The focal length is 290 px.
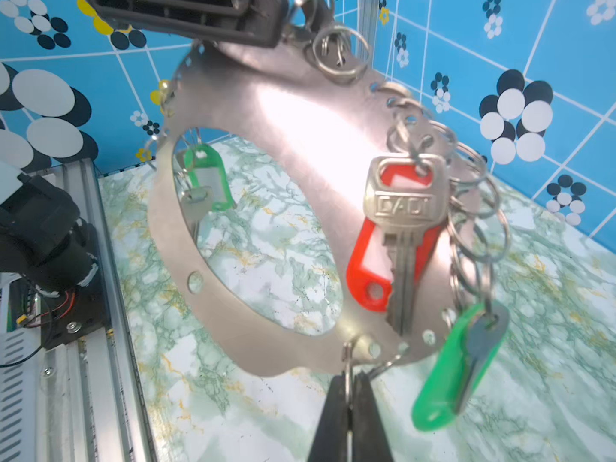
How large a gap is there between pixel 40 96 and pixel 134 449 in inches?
23.15

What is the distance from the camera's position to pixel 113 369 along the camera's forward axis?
37.5cm

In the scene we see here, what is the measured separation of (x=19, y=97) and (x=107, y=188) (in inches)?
7.51

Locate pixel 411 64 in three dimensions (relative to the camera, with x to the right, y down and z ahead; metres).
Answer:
(0.275, -0.408, 0.720)

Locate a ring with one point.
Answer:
[346, 360]

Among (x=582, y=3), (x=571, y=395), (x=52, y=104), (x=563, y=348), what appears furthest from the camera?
(x=52, y=104)

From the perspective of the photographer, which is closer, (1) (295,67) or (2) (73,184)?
(1) (295,67)

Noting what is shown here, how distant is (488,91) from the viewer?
0.57 metres

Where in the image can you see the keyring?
(311, 123)

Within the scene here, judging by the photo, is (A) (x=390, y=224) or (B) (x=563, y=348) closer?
(A) (x=390, y=224)

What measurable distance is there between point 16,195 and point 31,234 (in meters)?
0.04

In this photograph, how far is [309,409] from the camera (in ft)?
1.08

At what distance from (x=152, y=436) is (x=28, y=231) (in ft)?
0.84

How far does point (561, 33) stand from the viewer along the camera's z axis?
0.43m

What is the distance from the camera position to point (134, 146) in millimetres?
705

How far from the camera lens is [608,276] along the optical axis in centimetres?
41.8

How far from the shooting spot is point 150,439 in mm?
327

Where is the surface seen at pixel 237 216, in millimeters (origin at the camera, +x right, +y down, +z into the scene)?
(-120, -25, 539)

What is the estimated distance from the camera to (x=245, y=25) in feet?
0.35
